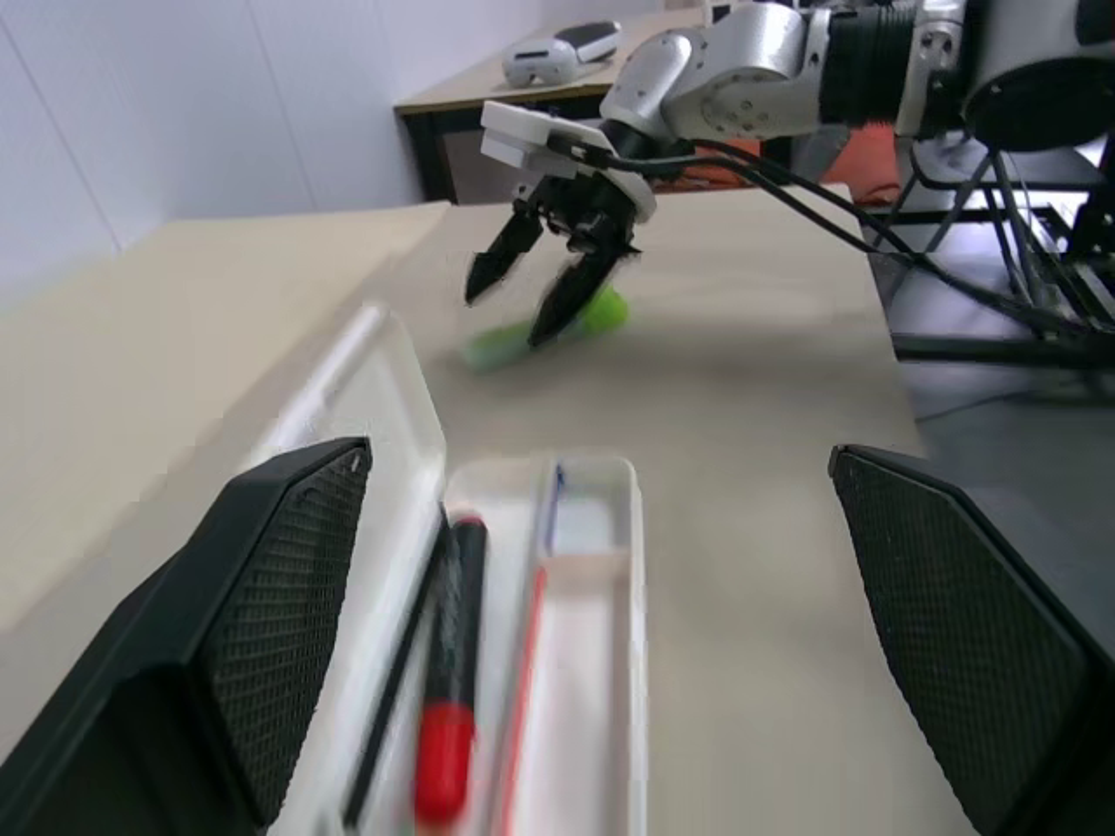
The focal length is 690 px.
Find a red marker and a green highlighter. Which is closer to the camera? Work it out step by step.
Red marker: at (446, 732), depth ≈ 20.8 cm
Green highlighter: at (493, 349), depth ≈ 42.5 cm
Compare the depths: 20.8 < 42.5
Answer: red marker
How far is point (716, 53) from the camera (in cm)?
34.4
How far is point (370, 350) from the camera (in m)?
0.25
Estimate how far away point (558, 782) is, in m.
0.20
